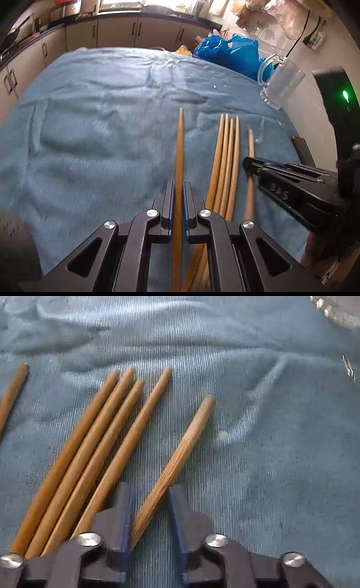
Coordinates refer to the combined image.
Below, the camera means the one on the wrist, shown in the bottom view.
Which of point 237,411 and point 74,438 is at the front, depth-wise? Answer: point 74,438
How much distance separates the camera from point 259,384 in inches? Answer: around 6.4 inches
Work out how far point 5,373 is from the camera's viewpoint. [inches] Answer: around 5.6 inches
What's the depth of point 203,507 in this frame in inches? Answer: around 5.2 inches
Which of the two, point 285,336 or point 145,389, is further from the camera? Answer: point 285,336
